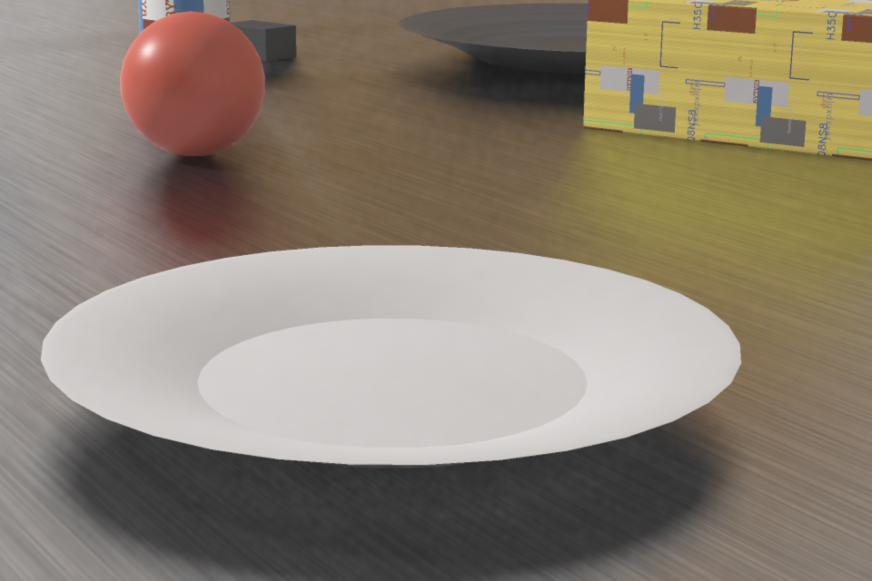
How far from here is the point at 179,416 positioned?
404 millimetres

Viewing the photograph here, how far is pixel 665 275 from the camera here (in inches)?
22.61

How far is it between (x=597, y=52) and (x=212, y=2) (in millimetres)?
241

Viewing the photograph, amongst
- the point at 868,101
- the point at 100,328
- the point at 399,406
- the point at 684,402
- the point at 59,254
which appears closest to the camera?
the point at 684,402

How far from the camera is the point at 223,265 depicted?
52.1cm

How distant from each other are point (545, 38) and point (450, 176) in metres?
0.44

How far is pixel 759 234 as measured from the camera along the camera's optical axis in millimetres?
632

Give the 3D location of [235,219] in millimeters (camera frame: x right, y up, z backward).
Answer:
(-80, 28, -647)

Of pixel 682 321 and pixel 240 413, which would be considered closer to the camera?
pixel 240 413

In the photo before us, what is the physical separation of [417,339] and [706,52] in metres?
0.36

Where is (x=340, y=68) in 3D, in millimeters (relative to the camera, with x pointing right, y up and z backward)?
(-61, 141, -1029)

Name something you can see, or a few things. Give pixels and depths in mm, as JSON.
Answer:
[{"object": "plate", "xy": [391, 355], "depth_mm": 474}]

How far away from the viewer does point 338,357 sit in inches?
18.58

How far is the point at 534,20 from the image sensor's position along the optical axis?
1178 millimetres

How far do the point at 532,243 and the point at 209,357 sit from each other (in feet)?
0.59

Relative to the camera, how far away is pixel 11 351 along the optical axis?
486 mm

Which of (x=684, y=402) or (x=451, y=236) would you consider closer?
(x=684, y=402)

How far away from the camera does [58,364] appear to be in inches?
16.74
